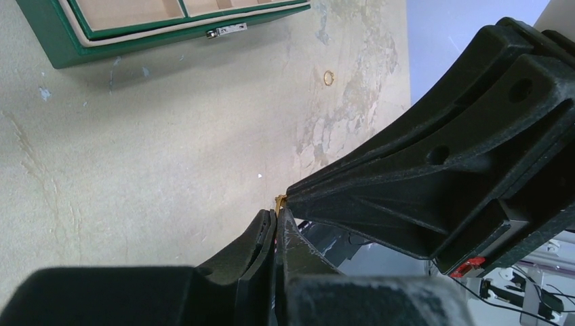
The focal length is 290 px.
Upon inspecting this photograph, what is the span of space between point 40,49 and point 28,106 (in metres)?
0.04

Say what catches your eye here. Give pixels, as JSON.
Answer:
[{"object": "loose ring", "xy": [329, 76]}]

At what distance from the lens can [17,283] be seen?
19.1cm

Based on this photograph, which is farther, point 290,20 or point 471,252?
point 290,20

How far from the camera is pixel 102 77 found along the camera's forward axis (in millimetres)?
217

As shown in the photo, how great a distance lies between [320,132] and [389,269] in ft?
1.35

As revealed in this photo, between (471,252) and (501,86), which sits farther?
(471,252)

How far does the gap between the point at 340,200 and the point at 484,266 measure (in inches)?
2.80

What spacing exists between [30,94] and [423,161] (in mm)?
238

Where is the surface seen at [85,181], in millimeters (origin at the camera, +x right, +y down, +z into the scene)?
(-154, 12, 215)

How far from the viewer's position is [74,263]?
8.43 inches

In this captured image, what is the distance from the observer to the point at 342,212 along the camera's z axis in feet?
0.49

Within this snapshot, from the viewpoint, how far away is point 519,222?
11.0 cm

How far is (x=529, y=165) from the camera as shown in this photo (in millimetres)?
100

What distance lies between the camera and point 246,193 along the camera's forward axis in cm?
33.6

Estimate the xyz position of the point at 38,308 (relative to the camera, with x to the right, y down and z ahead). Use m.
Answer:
(-0.026, 0.015, 0.030)

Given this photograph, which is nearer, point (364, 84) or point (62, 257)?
point (62, 257)

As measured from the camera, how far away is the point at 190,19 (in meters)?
0.20
